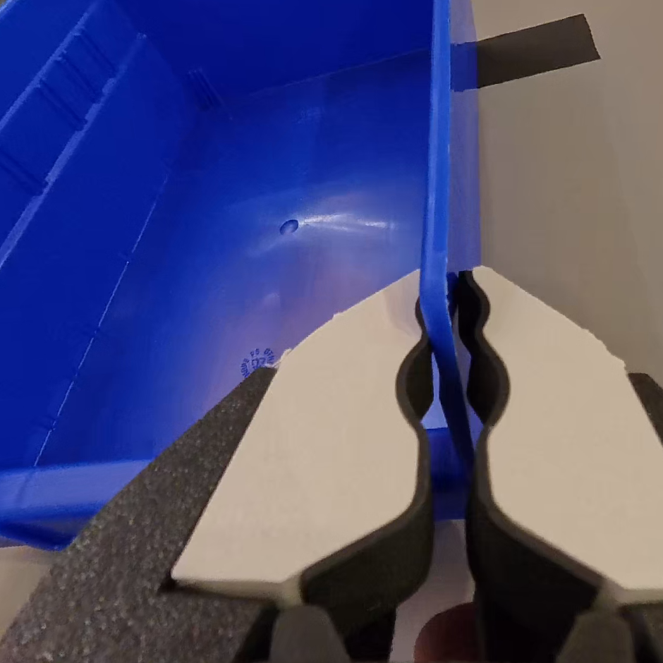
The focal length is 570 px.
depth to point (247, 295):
27.0 cm
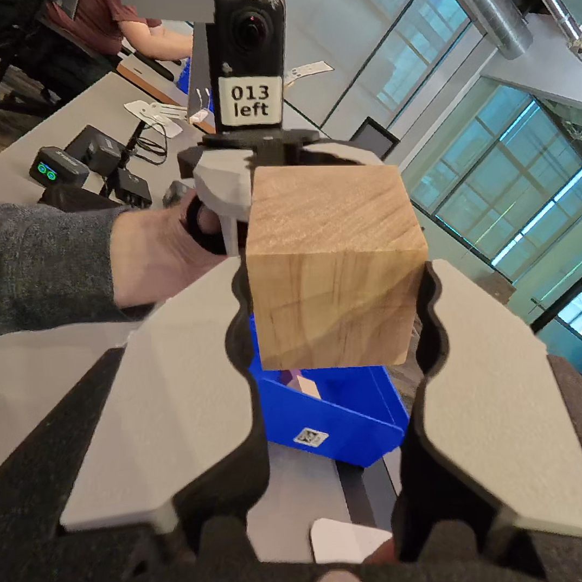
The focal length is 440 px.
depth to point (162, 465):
6.9 cm
